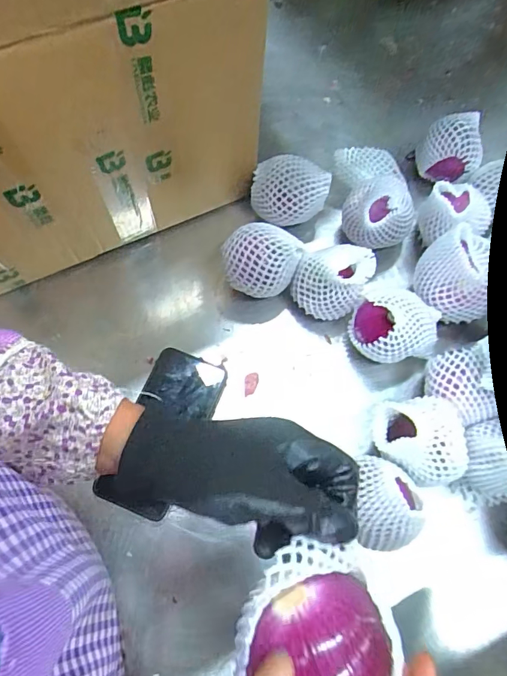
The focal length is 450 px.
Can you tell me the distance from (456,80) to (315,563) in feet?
2.33

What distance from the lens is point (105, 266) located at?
0.56m

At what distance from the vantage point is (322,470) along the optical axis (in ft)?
0.88

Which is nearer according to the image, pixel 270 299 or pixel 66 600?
pixel 66 600

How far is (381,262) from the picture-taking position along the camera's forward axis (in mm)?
560

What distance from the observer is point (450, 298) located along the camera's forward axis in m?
0.48

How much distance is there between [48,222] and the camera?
44.6 cm

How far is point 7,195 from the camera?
40.0 centimetres

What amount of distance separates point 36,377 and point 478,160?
0.56 m

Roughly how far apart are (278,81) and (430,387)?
1.567 ft

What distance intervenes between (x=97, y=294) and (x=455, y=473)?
43.5 centimetres

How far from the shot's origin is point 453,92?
66.5 centimetres

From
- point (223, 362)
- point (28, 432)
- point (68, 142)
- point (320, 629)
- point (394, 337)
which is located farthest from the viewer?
point (223, 362)

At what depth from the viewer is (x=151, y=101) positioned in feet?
1.26

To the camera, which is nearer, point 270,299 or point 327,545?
point 327,545

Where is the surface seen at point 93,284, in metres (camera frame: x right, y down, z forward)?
(-0.196, -0.065, 0.554)

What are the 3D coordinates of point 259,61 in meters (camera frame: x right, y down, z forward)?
(0.005, -0.247, 0.405)

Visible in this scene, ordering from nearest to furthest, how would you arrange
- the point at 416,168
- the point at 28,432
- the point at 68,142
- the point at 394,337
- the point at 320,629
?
the point at 320,629 < the point at 28,432 < the point at 68,142 < the point at 394,337 < the point at 416,168

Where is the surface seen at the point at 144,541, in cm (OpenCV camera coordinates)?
(-10.6, 19.7, 43.9)

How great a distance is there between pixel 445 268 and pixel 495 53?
0.44 meters

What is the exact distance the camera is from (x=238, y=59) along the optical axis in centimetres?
39.1

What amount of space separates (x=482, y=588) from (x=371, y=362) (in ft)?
0.83

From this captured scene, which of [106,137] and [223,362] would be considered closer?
[106,137]
